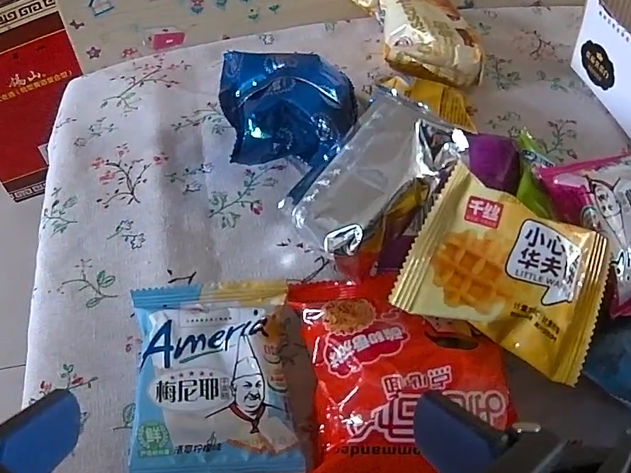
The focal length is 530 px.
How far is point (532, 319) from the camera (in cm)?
17.9
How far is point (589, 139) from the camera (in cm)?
28.1
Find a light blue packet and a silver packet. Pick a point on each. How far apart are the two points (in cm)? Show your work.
Light blue packet: at (209, 416), depth ≈ 20.4 cm
Silver packet: at (402, 145), depth ≈ 21.5 cm
Difference in the image plane ≈ 13.8 cm
Depth difference = 21.5 - 20.4 = 1.1 cm
Total distance = sqrt(difference in the image plane^2 + depth difference^2) = sqrt(13.8^2 + 1.1^2) = 13.8 cm
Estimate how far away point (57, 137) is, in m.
0.35
